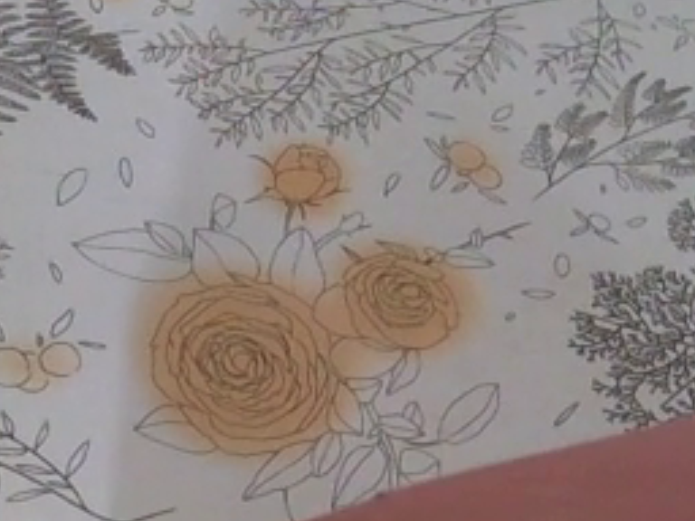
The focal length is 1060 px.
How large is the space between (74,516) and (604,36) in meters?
0.217

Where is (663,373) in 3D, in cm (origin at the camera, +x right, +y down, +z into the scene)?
(7.1, 2.6, 25.0)

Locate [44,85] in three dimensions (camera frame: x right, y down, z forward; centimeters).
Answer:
(-7.3, -4.2, 25.1)

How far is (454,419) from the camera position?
22.5 cm

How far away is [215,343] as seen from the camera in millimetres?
219

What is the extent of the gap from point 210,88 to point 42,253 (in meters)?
0.069

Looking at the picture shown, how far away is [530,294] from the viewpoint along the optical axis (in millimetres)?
253

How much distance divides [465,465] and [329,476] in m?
0.029

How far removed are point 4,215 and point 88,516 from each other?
0.073 meters

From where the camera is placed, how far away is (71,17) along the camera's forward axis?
268mm

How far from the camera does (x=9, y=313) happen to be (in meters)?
0.209

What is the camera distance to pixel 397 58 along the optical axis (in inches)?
11.56

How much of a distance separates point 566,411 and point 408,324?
3.9 centimetres

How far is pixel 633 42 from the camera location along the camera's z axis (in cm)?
32.9

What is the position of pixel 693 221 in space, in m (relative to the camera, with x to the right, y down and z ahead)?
(0.087, -0.009, 0.286)

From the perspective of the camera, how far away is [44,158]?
237 millimetres

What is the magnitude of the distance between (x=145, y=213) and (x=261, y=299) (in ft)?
0.109

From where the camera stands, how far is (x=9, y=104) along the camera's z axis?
0.244 metres
